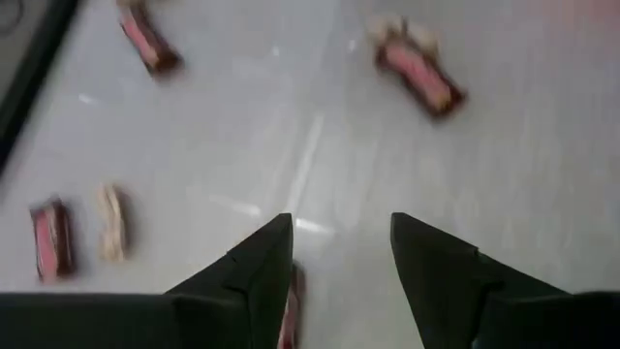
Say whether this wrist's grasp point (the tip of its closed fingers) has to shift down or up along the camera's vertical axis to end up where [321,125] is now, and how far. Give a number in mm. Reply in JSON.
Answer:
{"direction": "up", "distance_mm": 73}

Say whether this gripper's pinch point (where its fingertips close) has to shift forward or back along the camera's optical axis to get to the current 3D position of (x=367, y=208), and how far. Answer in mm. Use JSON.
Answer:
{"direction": "forward", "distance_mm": 189}

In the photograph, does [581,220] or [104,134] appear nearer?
[581,220]

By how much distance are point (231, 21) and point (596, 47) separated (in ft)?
1.251

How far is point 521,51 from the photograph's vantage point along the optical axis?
1.035 ft

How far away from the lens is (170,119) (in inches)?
13.33

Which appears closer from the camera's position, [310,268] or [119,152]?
[310,268]

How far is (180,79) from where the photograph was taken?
0.348 m

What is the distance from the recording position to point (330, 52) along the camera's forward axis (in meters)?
0.337

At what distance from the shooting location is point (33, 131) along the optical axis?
0.351 metres

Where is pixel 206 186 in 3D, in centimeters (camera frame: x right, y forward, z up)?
(-10.7, 31.9, -0.9)

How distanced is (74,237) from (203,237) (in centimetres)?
14.0

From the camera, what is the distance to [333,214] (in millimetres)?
301

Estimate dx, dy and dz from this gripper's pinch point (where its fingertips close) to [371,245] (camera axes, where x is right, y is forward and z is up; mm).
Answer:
(44, 182, -44)

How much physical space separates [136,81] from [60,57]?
0.350 ft

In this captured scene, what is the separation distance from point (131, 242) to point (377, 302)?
0.248 m

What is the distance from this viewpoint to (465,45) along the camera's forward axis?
0.324 m

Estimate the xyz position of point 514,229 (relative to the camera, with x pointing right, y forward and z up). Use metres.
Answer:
(0.183, 0.281, -0.046)

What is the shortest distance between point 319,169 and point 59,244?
270 mm

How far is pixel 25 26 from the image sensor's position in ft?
1.209

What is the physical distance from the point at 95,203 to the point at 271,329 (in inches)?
12.48

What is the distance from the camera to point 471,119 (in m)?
0.306

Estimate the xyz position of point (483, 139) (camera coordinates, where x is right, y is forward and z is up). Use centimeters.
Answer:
(16.5, 30.1, 3.8)

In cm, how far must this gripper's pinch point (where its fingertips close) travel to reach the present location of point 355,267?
19.2
